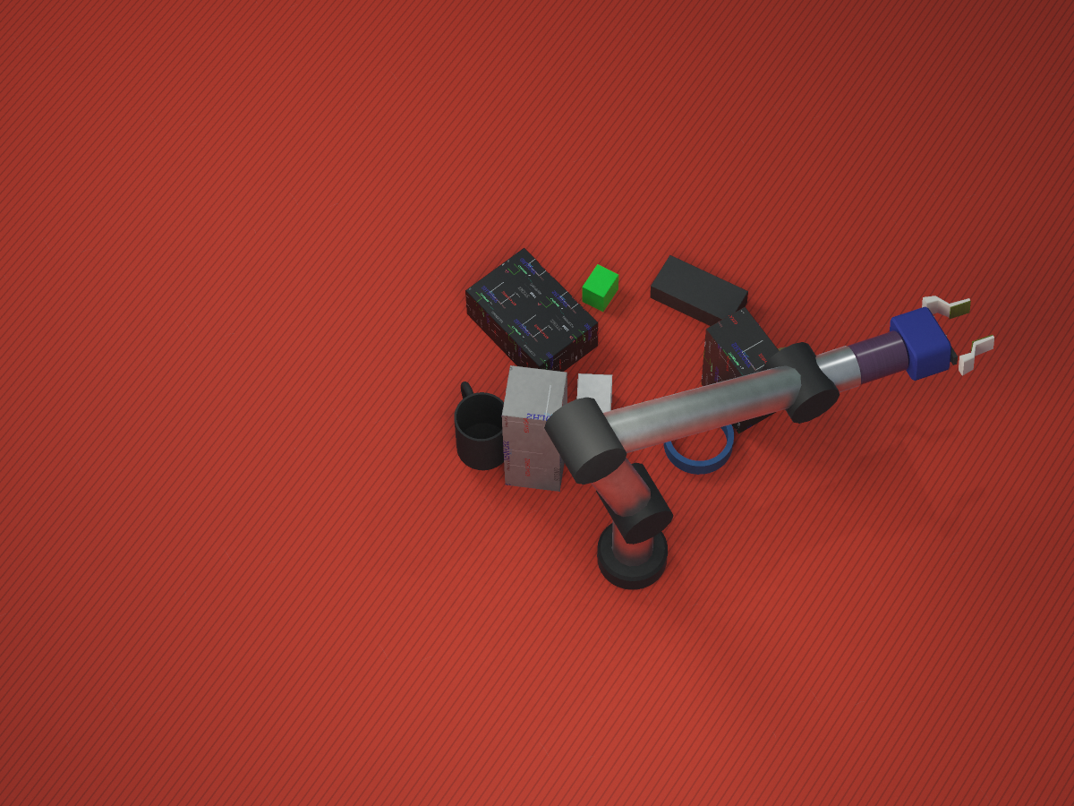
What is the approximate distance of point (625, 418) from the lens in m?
3.113

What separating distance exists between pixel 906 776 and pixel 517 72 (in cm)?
116.2

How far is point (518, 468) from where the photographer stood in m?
3.468

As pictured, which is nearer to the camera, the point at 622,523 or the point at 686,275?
the point at 622,523

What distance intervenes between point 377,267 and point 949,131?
0.825 metres

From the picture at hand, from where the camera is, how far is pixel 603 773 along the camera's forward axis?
332.9cm

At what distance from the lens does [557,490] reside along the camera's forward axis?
350.8 centimetres

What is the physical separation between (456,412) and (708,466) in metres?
0.336

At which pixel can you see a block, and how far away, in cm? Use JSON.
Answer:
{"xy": [600, 287], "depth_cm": 360.7}

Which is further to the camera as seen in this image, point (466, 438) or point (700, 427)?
point (466, 438)

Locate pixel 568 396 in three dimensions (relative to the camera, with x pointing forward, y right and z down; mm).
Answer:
(3577, 42, -9)

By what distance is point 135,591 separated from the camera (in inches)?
135.88

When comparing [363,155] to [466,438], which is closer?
[466,438]

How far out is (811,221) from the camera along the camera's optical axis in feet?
12.139

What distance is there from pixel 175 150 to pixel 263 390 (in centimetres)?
40.8

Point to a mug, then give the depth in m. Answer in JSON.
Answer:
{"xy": [479, 429], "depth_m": 3.551}

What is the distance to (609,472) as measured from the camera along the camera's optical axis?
10.199ft

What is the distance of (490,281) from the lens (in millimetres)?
3586

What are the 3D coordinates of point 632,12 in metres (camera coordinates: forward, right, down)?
(3.869, 0.137, -0.562)
